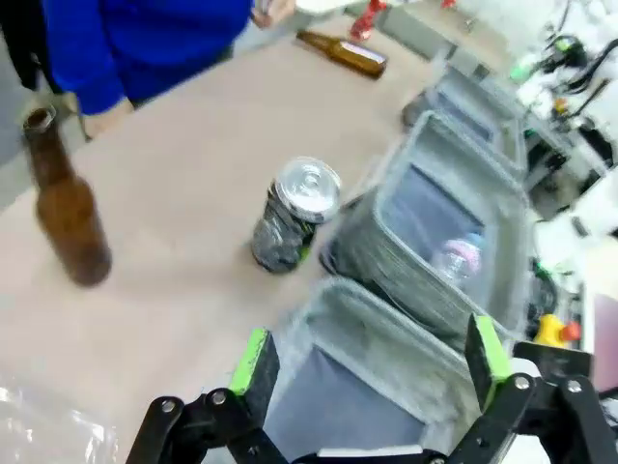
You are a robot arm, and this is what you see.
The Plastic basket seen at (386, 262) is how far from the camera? Estimated at 33.0 cm.
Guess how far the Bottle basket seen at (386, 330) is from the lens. Its depth is about 30.9 cm.
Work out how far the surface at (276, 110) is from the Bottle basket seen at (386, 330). roughly 36.8 cm
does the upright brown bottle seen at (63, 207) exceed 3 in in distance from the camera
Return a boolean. true
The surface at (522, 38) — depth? The depth is 200.2 cm.
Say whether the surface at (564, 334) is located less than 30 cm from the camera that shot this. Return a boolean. false
